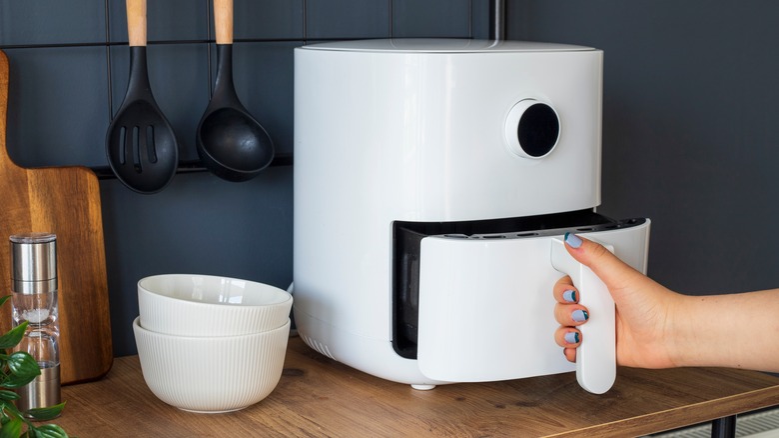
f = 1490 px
What's the depth of the glass pepper grinder at <38, 313> in this frame?
(a) 1.33 metres (b) 2.79 metres
a
Check: the spot at pixel <183, 124> nearer than 2.5 metres to camera?
(a) Yes (b) No
a
Can you tell how far the stacked bowl at <211, 340> is from the camera?
(a) 1.31 metres (b) 0.54 metres (c) 0.84 metres (d) 0.34 metres
a
Not the pixel distance, the real one: how far is the stainless steel grinder lid at <34, 262> from the stacked bowl at <211, 340>?
(a) 0.17 metres (b) 0.10 metres
a
Not the pixel distance, the real one: how far is the white ceramic bowl at <211, 367> from the white plastic handle grip at <595, 326>?
(a) 0.04 metres (b) 0.17 metres (c) 0.34 metres (d) 0.08 metres
c
The white air fryer at <449, 207> is how far from the camera?
(a) 0.79 metres (b) 1.35 metres
b
What's the spatial distance between the glass pepper grinder at <38, 313> and the white air fryer at <449, 207>?
(a) 0.38 metres (b) 3.79 metres (c) 0.82 metres (d) 1.76 metres
a
Say the depth of the white plastic handle grip at <595, 326>.
(a) 2.57 metres (b) 1.83 metres (c) 1.31 metres (d) 3.61 metres
c
